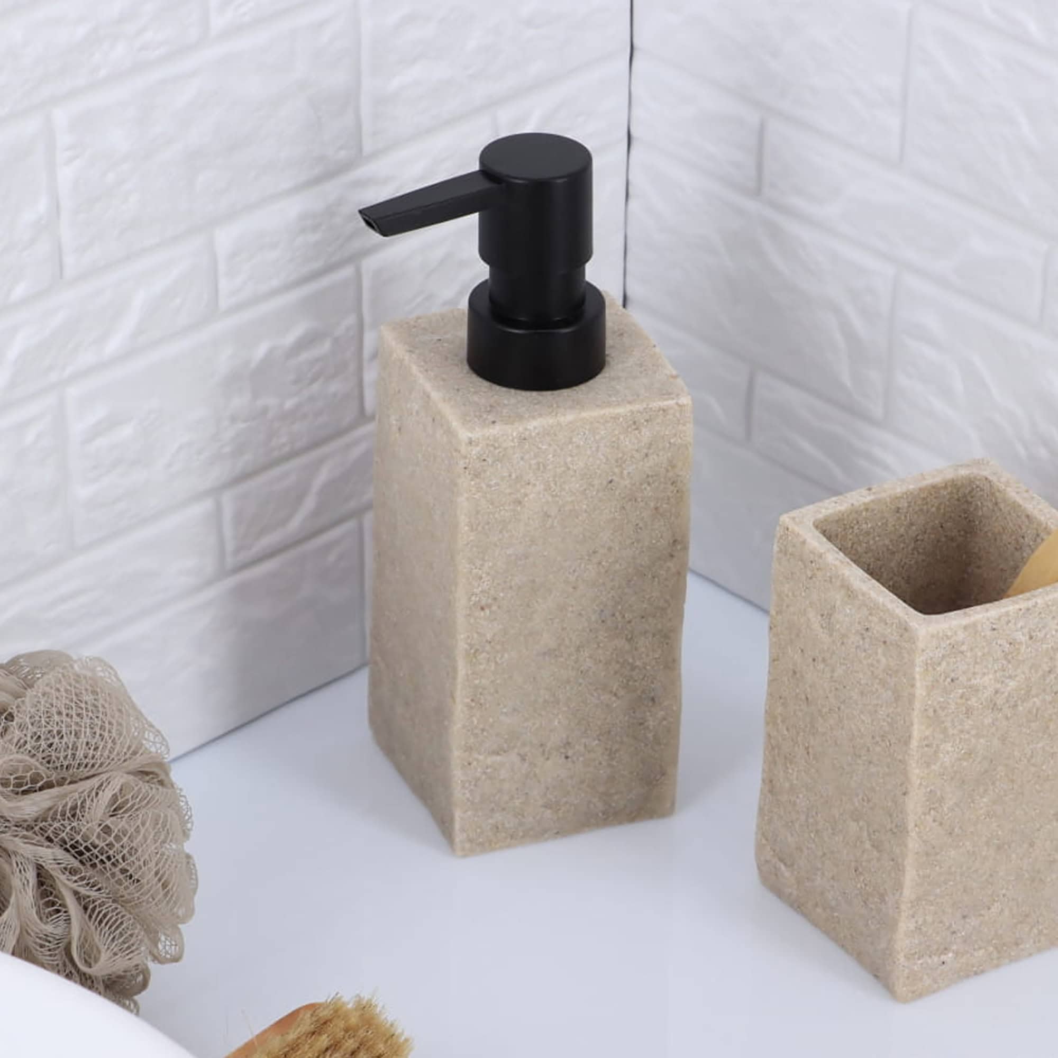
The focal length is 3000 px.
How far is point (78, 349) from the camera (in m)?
0.77
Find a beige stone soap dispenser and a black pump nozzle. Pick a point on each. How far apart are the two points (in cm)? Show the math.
Beige stone soap dispenser: at (530, 525), depth ≈ 76.0 cm
Black pump nozzle: at (520, 259), depth ≈ 74.2 cm
Offset in the image plane ≈ 6.6 cm
Depth offset = 76.0 - 74.2 = 1.8 cm
Distance = sqrt(offset in the image plane^2 + depth offset^2) = sqrt(6.6^2 + 1.8^2) = 6.8 cm
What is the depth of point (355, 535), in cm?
86.1
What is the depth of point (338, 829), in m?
0.82
